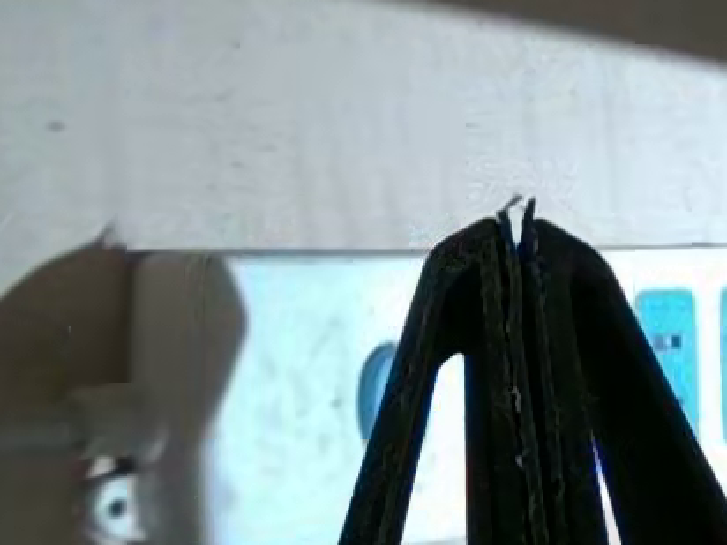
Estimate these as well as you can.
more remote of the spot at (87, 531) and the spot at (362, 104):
The spot at (362, 104)
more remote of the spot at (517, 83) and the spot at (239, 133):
The spot at (517, 83)
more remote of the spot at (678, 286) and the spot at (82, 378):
The spot at (678, 286)
